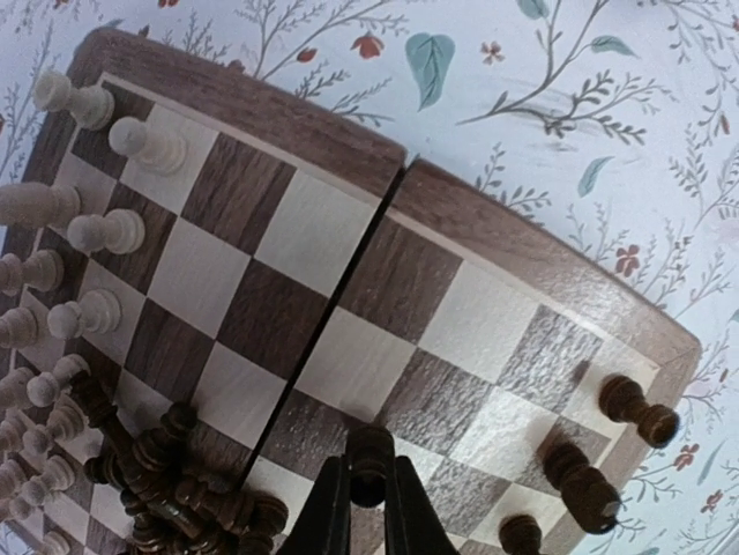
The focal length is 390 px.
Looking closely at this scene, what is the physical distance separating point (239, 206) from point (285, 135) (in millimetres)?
26

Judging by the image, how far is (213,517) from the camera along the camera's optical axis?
0.408 feet

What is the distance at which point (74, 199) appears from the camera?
0.382 ft

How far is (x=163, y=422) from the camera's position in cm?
11.4

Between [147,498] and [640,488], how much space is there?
0.23 meters

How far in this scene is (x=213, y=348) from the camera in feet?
0.40

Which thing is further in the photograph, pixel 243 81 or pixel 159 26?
pixel 159 26

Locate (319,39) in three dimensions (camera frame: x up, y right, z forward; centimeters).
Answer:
(9.2, -1.9, 13.7)

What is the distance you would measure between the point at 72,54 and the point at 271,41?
0.11 meters

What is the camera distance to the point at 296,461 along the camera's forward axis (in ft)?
0.41

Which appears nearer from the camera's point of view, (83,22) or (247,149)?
(247,149)

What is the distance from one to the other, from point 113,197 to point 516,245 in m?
0.14

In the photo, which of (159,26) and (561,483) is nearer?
(561,483)

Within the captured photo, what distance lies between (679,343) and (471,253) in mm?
97

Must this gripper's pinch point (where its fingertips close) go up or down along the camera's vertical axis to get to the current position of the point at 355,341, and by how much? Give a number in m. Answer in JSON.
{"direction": "up", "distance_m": 0.030}

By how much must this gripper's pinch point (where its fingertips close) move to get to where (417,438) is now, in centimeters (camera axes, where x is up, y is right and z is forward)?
(-0.4, 1.7, 2.9)

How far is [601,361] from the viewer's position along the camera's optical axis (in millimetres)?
120

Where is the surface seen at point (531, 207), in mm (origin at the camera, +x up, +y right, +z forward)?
(25, 63, 141)

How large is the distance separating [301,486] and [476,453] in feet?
0.21

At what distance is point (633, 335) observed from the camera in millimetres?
119

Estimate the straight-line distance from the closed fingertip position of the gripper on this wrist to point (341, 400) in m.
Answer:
0.03

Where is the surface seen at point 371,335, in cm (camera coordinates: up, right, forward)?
(-2.0, 0.1, 12.0)

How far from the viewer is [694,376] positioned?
0.14 m

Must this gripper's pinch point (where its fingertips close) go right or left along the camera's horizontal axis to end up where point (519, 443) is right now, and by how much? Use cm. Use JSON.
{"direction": "right", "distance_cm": 5.3}

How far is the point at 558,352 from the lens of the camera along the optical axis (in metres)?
0.12
